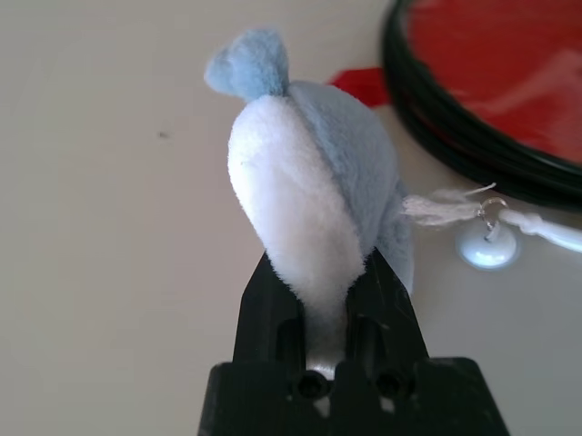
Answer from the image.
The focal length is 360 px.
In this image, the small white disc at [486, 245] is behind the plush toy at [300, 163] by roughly 7 centimeters.
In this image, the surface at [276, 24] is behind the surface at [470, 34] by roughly 5 centimeters.
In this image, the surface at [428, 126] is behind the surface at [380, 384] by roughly 11 centimeters.
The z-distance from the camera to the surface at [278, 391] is 6 centimeters.
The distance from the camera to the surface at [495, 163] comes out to 15 centimeters.
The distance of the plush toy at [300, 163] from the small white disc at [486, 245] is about 11 centimeters.
